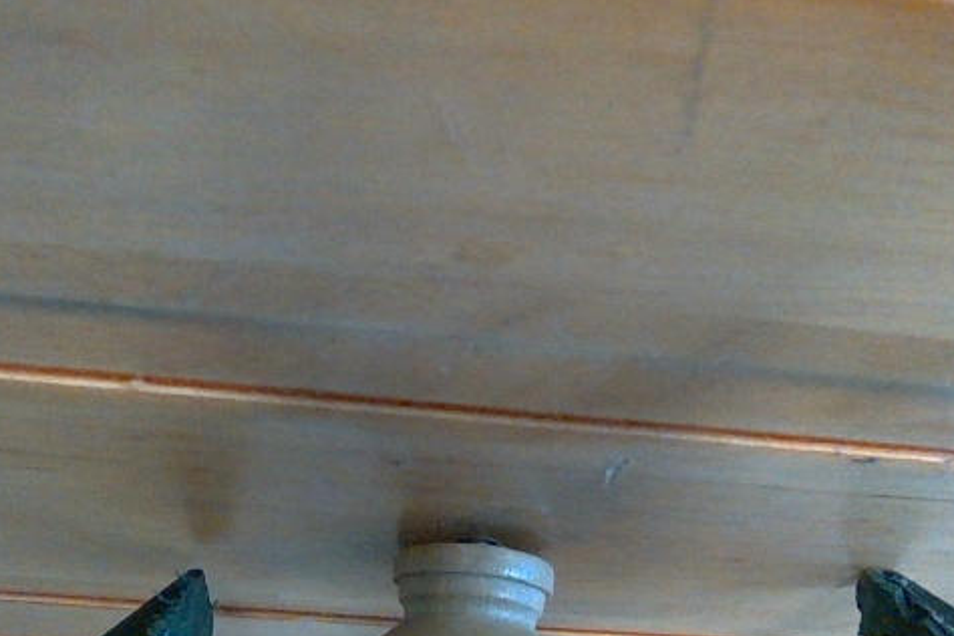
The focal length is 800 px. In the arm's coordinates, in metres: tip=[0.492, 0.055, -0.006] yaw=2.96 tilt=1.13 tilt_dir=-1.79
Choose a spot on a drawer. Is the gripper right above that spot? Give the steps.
Drawer: pixel (419, 461)
Where the gripper would land: (524, 592)
Offset right in the picture ≈ -0.015 m
Offset up in the picture ≈ 0.000 m
Picture right, in the arm's axes = (cos(yaw), sin(yaw)) = (cos(2.96), sin(2.96)) = (-0.984, 0.181)
Picture up, in the arm's axes = (-sin(yaw), cos(yaw)) = (-0.181, -0.984)
Move = offset right · picture right + offset up · picture up = -0.015 · (-0.984, 0.181) + 0.000 · (-0.181, -0.984) = (0.015, -0.003) m
Target = tip + move = (0.492, 0.055) + (0.015, -0.003) = (0.507, 0.052) m
Length of the move = √(0.015² + (-0.003)²) = 0.015 m
Lined up (within 0.02 m)? 0.015 < 0.02, so yes
